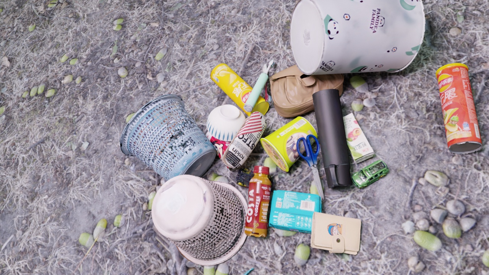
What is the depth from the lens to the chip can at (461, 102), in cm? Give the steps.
Opposite edges: (450, 63), (467, 153)
True size parallel to the image plane ≈ 22.1 cm
Apparent size = sqrt((467 - 450)^2 + (153 - 63)^2) = 92 px
Focal length ≈ 350 px
Depth = focal length * true size / apparent size = 350 * 22.1 / 92 = 84.1 cm
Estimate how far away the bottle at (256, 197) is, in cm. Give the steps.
Opposite edges: (262, 165), (255, 237)
True size parallel to the image plane ≈ 18.2 cm
Apparent size = sqrt((262 - 255)^2 + (237 - 165)^2) = 72 px
Depth = focal length * true size / apparent size = 350 * 18.2 / 72 = 88.5 cm
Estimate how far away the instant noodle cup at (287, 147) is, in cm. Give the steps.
Opposite edges: (270, 158), (311, 124)
True size parallel to the image plane ≈ 14.0 cm
Apparent size = sqrt((311 - 270)^2 + (158 - 124)^2) = 53 px
Depth = focal length * true size / apparent size = 350 * 14.0 / 53 = 92.5 cm
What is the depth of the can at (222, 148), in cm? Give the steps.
Opposite edges: (207, 130), (228, 168)
True size parallel to the image plane ≈ 12.4 cm
Apparent size = sqrt((228 - 207)^2 + (168 - 130)^2) = 43 px
Depth = focal length * true size / apparent size = 350 * 12.4 / 43 = 100.9 cm
